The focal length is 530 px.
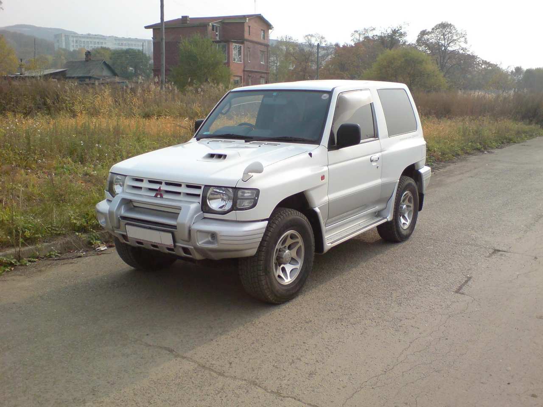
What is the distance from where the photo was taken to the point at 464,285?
5.13 metres

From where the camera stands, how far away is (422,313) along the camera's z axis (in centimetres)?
450

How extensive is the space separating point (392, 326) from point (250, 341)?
115 centimetres

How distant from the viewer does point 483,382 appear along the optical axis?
341 centimetres

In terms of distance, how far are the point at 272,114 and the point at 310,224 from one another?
134cm

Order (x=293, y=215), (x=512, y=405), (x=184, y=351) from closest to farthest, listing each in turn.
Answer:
(x=512, y=405) < (x=184, y=351) < (x=293, y=215)

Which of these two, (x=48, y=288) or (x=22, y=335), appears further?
(x=48, y=288)

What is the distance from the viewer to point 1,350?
12.5ft

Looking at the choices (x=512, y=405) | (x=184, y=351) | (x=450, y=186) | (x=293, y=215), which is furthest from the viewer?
(x=450, y=186)

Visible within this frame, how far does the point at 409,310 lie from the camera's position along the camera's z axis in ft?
15.0

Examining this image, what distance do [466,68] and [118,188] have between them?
7411 cm

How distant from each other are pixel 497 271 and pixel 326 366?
110 inches

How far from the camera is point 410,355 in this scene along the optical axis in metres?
3.78

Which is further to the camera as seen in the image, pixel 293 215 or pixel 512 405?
pixel 293 215

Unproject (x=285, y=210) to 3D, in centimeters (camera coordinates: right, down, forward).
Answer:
(12, 6, 454)

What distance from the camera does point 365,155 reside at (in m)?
5.64

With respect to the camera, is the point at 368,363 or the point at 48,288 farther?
the point at 48,288

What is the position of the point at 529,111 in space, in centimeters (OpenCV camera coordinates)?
(1322, -473, 2717)

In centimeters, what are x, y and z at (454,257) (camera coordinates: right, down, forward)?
(208, 61, 599)

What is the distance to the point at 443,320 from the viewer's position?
4.35 m

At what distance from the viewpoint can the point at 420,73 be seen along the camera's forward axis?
163 feet

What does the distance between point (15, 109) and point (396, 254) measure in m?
11.7

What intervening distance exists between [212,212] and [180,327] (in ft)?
3.13
